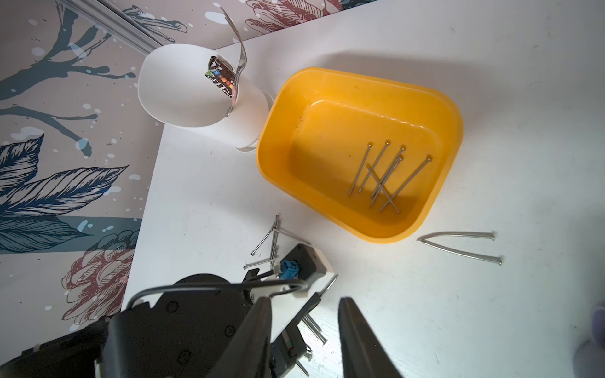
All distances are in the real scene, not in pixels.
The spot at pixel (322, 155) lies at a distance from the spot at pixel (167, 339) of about 28 cm.
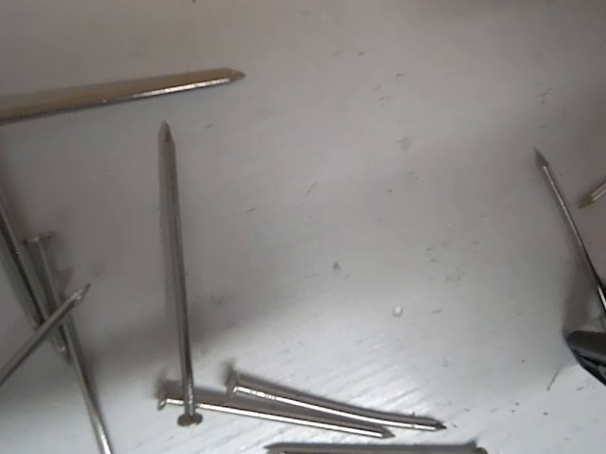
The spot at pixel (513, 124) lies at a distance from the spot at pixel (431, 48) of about 4 cm.
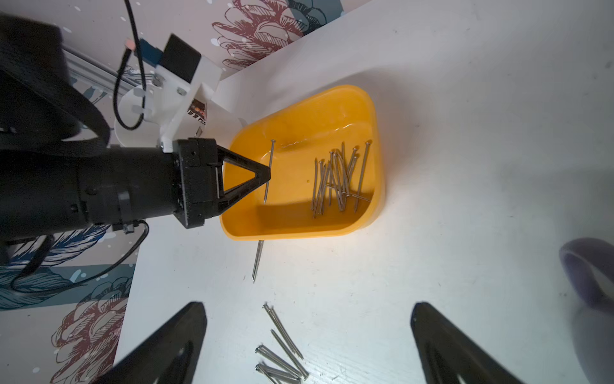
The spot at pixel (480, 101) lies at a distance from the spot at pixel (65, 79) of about 34 cm.
